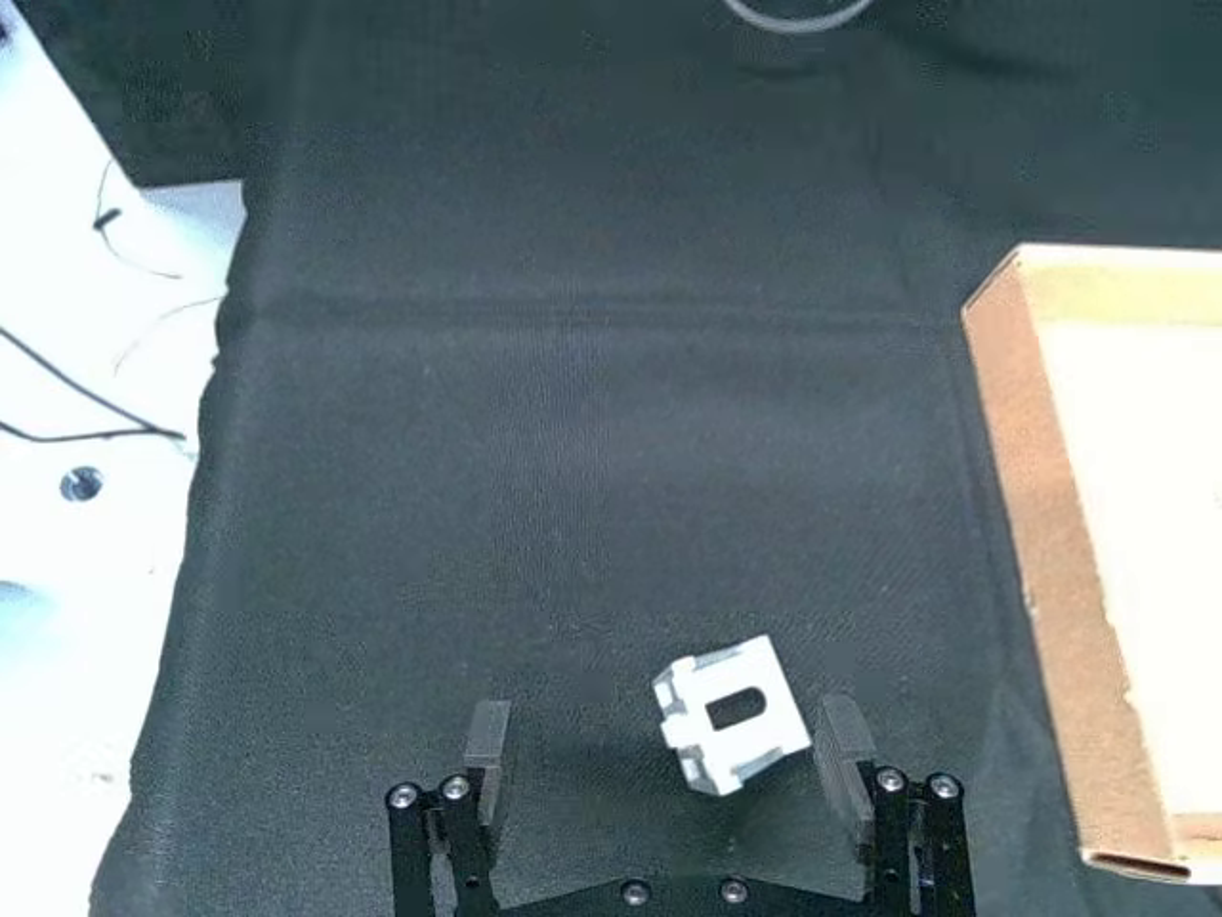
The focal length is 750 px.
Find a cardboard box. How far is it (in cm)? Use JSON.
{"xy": [1096, 342], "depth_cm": 29.6}
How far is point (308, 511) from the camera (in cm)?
24.3
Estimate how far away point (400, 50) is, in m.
0.32
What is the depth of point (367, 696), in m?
0.22
